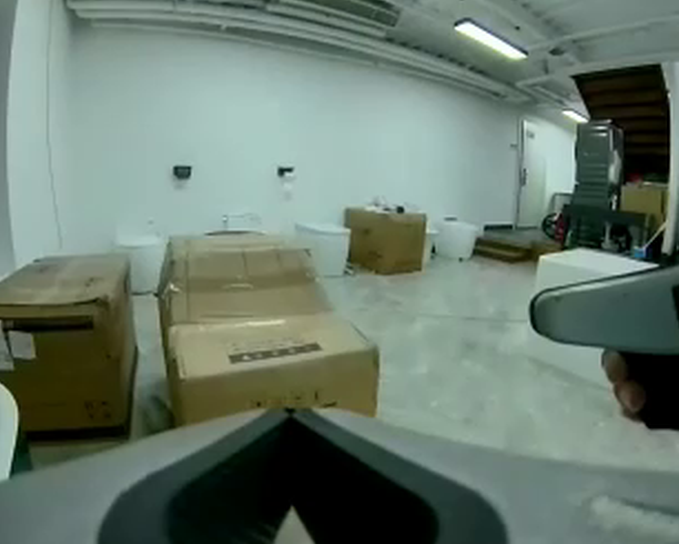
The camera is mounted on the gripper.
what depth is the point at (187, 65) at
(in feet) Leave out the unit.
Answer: 8.3
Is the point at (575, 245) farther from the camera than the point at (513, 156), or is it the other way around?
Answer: point at (513, 156)
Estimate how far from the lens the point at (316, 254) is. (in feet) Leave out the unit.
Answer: 10.3
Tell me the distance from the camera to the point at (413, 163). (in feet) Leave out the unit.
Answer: 13.5
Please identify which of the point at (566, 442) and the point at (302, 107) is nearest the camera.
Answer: point at (566, 442)
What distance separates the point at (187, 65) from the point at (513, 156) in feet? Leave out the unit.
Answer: 16.4
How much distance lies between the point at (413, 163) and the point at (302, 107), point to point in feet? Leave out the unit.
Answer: 5.3
